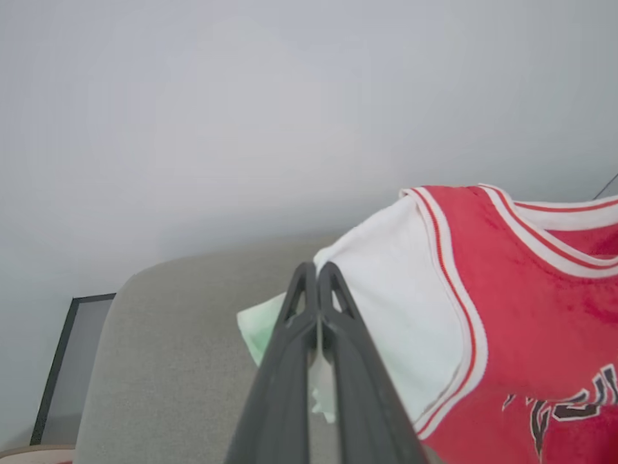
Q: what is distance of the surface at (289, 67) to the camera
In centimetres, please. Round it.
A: I'd say 41 centimetres.
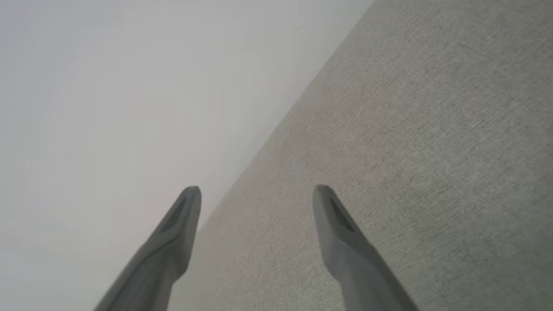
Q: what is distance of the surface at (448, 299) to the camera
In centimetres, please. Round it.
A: I'd say 15 centimetres.
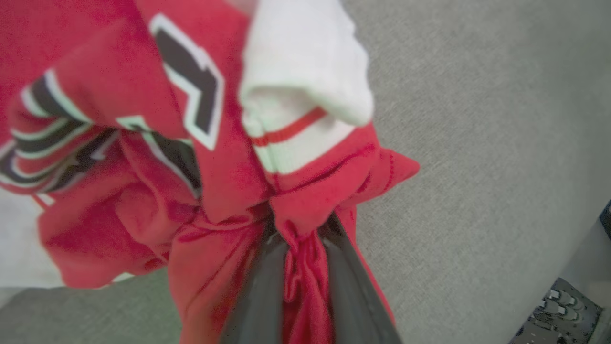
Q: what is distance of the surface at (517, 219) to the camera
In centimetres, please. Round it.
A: I'd say 18 centimetres.
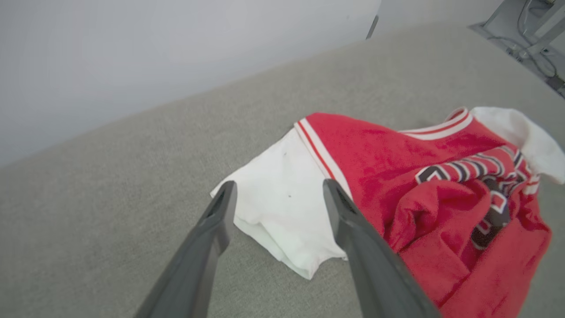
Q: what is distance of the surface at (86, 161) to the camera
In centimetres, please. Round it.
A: I'd say 26 centimetres.
